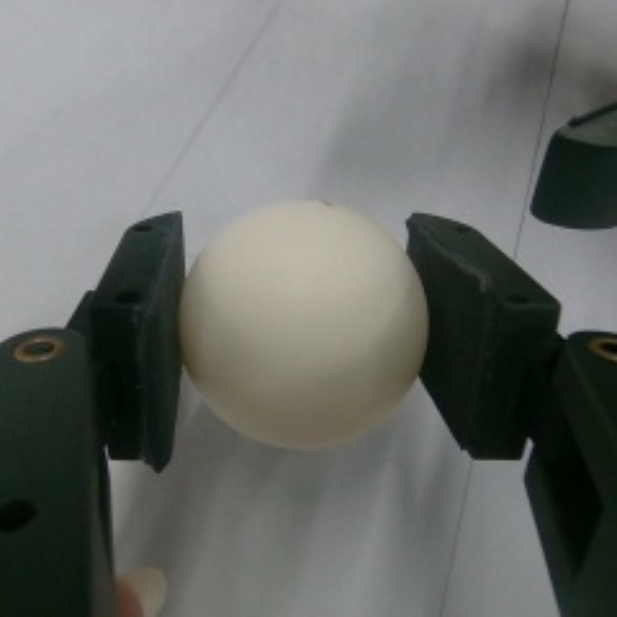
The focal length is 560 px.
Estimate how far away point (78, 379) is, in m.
0.065
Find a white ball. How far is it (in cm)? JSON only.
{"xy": [304, 320], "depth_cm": 6.9}
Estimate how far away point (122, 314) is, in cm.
6.8
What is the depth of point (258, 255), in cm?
7.2
